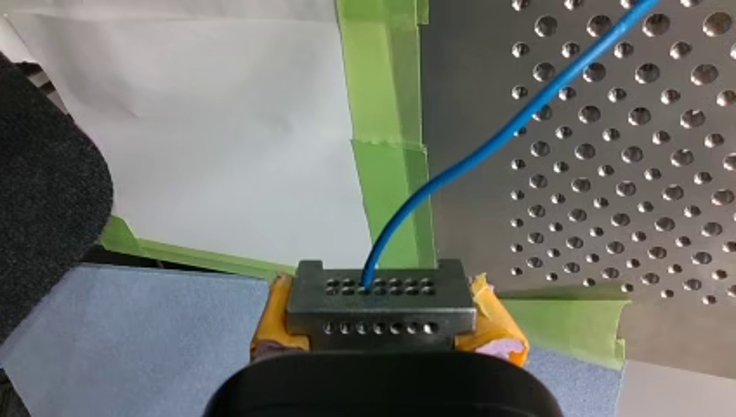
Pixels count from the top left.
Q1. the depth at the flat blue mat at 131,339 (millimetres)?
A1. 528 millimetres.

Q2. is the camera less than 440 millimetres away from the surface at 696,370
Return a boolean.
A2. True

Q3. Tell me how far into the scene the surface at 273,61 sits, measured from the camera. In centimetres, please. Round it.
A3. 28 centimetres.

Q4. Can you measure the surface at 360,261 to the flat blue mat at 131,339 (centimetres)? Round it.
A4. 29 centimetres.

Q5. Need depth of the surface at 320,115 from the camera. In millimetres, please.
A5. 295 millimetres.

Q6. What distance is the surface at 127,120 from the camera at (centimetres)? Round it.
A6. 37 centimetres.

